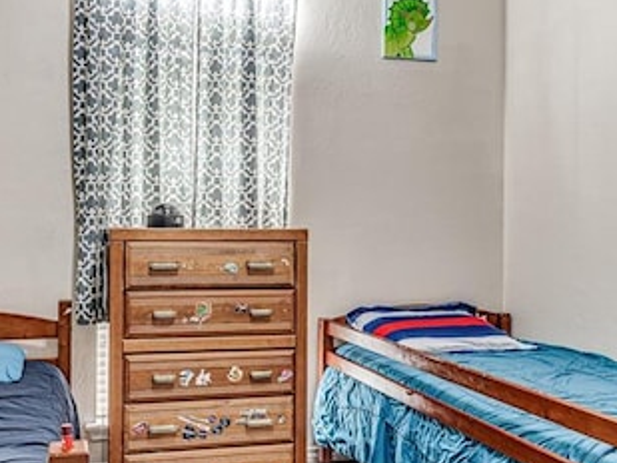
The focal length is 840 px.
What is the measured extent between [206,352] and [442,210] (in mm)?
1456

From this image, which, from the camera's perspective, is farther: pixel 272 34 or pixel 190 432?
pixel 272 34

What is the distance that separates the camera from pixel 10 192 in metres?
3.41

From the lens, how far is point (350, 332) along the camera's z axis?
142 inches

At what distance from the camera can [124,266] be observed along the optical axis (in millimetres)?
3024

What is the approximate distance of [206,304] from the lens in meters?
3.12

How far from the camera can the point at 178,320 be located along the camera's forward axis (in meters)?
3.08

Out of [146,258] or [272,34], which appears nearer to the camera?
[146,258]

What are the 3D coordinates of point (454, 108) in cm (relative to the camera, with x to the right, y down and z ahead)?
(70, -59, 401)

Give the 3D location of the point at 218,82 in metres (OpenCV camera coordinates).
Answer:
(-0.38, -0.64, 3.57)

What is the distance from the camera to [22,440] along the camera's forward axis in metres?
2.14

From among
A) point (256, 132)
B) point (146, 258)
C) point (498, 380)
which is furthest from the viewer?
point (256, 132)

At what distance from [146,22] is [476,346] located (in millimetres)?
1885

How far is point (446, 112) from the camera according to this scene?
13.1 ft

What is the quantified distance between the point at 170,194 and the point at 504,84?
1.72 meters

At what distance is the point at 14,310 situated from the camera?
3.42m

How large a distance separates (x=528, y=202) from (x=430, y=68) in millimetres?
781

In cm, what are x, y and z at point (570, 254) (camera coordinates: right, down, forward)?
(112, 10, 361)

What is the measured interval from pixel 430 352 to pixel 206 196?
115 cm

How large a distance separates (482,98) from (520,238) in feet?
2.30

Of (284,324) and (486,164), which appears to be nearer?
(284,324)

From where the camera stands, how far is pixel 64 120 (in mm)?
3459

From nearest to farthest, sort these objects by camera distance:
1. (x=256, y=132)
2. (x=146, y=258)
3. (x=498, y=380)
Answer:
1. (x=498, y=380)
2. (x=146, y=258)
3. (x=256, y=132)
